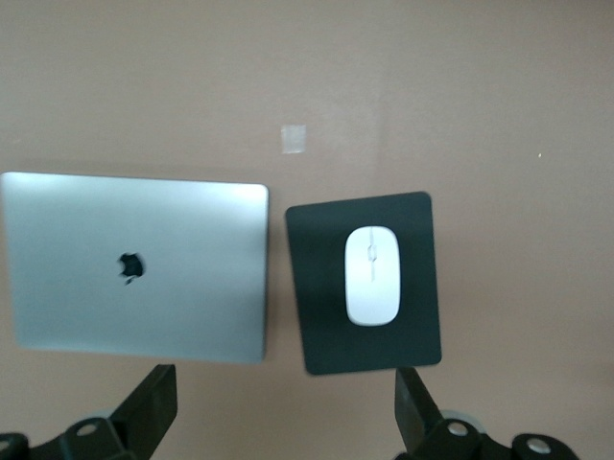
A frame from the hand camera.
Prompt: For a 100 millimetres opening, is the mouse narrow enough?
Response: yes

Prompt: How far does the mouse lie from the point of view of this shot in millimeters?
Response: 411

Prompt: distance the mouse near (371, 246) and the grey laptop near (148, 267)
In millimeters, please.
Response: 255

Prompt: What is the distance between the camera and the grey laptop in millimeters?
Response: 424

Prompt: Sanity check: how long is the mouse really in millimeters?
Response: 113

